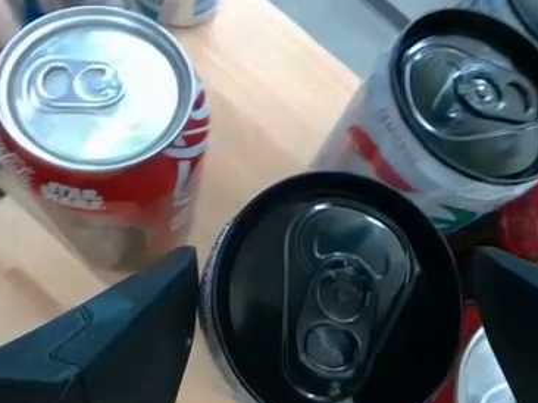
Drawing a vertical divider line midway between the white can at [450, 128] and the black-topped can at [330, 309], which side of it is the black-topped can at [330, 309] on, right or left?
Left.
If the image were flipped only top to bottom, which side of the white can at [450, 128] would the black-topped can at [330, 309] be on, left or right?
Left.
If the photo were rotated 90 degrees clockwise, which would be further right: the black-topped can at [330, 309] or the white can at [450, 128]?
The white can.
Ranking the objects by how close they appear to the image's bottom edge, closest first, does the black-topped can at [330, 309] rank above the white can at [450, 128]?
Yes.
